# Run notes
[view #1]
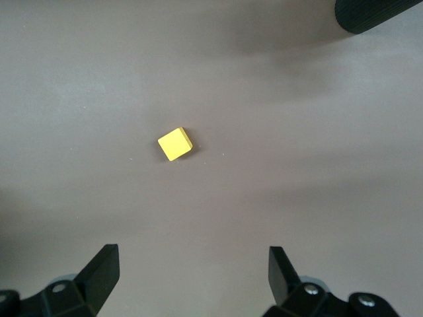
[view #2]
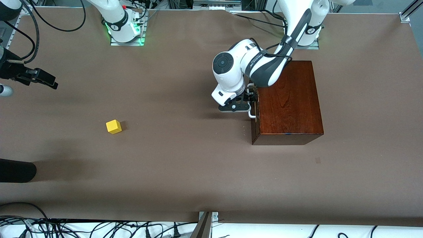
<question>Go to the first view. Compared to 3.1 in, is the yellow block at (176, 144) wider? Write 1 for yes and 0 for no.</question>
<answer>0</answer>
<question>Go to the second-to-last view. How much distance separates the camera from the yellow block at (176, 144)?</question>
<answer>19.6 in</answer>
